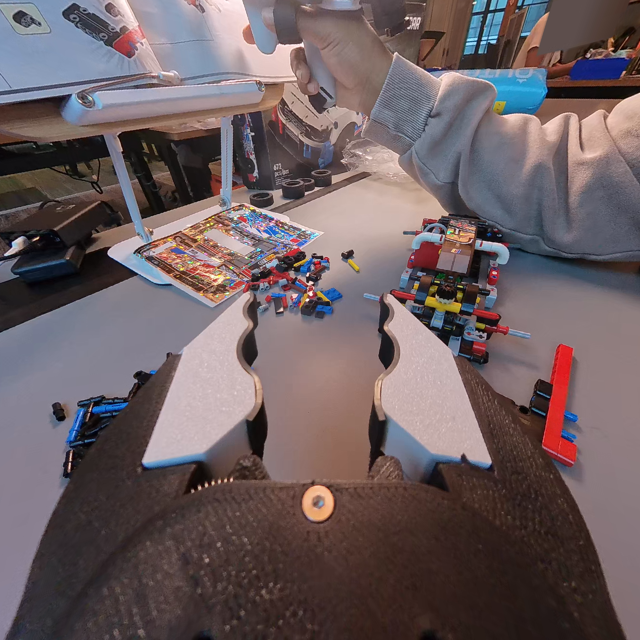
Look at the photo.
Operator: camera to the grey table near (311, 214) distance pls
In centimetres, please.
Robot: Roughly 44.9 centimetres from the viewpoint.
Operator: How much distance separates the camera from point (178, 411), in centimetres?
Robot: That's 7.2 centimetres.
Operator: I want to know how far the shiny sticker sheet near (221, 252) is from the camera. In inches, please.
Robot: Close to 13.8 inches.
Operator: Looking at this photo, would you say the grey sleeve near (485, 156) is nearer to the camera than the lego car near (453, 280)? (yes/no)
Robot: No
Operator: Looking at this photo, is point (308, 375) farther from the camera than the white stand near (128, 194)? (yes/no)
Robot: No
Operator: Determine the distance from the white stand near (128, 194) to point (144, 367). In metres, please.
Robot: Close to 0.216 metres.
